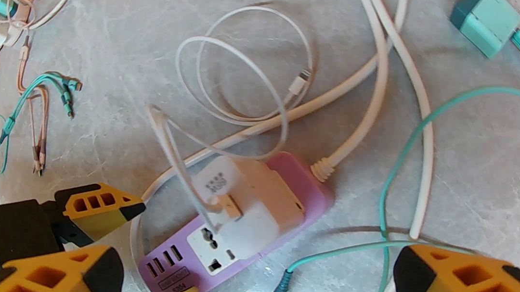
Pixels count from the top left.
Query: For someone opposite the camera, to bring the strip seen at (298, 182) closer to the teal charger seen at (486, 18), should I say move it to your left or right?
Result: Left
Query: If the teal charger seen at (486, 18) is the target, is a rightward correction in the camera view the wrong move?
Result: No
